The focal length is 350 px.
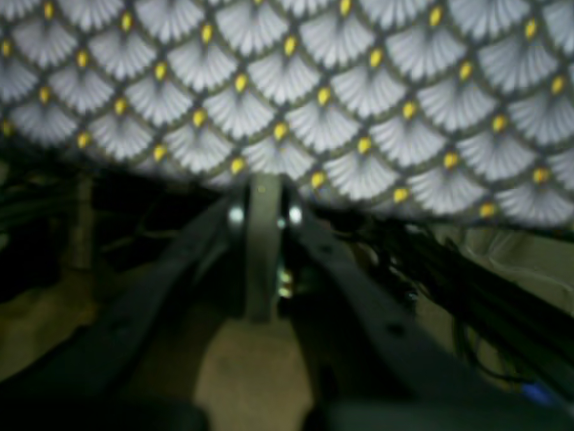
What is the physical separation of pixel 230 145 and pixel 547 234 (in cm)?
16.2

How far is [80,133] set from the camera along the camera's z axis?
0.165m

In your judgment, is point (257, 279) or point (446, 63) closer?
point (257, 279)

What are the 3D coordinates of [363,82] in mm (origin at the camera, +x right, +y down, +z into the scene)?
(34, -61, 163)

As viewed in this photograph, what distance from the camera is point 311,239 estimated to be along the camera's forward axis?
9.0 centimetres

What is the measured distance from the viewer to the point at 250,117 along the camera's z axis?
165mm

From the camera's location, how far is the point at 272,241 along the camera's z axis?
0.103 metres

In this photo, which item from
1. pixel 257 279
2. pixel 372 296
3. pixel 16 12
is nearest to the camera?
pixel 372 296

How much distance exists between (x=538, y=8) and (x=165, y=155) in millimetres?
178

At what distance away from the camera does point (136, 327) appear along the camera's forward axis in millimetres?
60

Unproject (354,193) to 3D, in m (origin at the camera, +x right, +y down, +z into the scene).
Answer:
(0.032, -0.010, 0.170)

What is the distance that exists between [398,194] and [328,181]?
0.108 feet

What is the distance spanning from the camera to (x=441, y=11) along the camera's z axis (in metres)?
0.158

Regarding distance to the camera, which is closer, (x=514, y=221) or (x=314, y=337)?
(x=314, y=337)

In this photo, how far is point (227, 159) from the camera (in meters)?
0.167

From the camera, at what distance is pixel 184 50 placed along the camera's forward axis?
0.526 ft

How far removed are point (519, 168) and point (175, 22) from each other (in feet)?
0.566

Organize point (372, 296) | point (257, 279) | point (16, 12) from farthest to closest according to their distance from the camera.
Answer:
point (16, 12)
point (257, 279)
point (372, 296)

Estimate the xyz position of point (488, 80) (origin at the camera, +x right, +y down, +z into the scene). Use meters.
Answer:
(0.089, -0.060, 0.162)

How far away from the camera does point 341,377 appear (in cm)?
7.4

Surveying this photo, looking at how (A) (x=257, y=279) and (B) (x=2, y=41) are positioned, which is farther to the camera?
(B) (x=2, y=41)

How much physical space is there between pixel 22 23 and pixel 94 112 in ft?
0.180

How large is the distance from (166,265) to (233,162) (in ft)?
0.318
